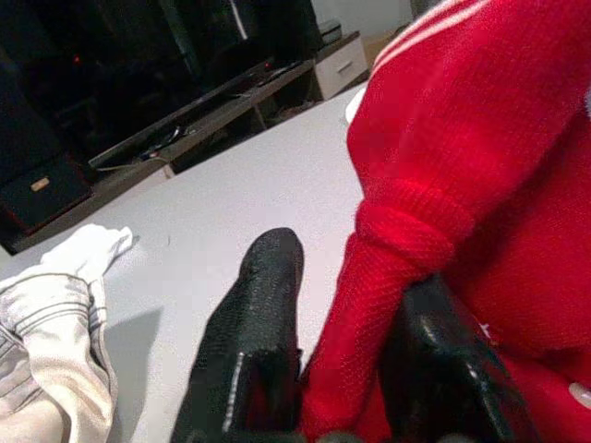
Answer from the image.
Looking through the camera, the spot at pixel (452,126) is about 62 mm away.
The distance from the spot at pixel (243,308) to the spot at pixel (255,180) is 540 mm.
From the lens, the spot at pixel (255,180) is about 597 mm away.
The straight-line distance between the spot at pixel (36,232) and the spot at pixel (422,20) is 1257 mm.
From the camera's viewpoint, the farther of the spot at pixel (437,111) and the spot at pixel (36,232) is the spot at pixel (36,232).
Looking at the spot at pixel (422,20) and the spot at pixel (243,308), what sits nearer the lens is the spot at pixel (243,308).
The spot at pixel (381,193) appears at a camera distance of 66 mm.
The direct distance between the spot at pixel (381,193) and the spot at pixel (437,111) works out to 17 mm.
